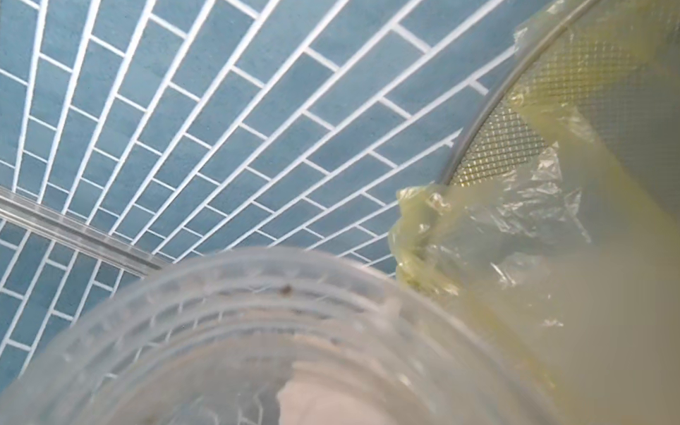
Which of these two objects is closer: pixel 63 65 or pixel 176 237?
pixel 63 65

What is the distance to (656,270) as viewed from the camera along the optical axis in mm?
244

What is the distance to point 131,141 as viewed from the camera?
20.62 inches

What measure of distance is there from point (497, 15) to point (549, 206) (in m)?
0.17

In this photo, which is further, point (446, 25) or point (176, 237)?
point (176, 237)

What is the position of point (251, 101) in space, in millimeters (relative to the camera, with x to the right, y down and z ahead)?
(-86, -100, 446)

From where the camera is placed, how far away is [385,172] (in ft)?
1.68

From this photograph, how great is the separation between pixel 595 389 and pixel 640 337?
30mm

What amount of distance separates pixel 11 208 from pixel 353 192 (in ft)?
1.79

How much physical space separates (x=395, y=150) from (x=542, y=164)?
0.854 ft

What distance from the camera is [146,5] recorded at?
36.6 cm

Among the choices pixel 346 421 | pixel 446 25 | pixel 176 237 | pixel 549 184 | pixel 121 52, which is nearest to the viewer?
pixel 346 421

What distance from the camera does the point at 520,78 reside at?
0.825 ft

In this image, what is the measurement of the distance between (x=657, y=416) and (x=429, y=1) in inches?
10.09

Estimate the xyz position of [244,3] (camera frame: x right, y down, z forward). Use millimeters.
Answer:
(-75, -153, 357)

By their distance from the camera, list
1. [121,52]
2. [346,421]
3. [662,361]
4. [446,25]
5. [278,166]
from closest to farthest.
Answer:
1. [346,421]
2. [662,361]
3. [446,25]
4. [121,52]
5. [278,166]

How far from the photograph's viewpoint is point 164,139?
516 mm

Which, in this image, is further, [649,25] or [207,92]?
[207,92]

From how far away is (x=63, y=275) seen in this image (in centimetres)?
71.3

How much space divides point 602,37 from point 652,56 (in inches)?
0.95

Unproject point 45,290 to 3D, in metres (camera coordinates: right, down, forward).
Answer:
(-0.464, 0.116, 0.690)

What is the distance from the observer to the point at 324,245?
26.37 inches

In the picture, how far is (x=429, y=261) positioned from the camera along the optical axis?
0.24 meters
